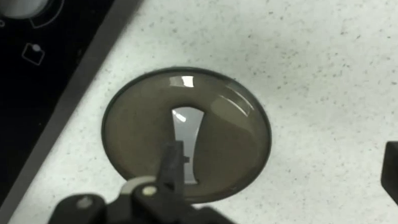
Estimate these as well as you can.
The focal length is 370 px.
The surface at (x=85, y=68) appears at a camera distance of 8.6 inches.
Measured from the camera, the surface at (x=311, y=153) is 9.8 inches away.
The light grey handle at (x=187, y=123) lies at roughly 9.3 inches from the camera.
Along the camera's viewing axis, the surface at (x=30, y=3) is 7.5 inches out.
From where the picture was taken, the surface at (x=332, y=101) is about 8.9 inches away.
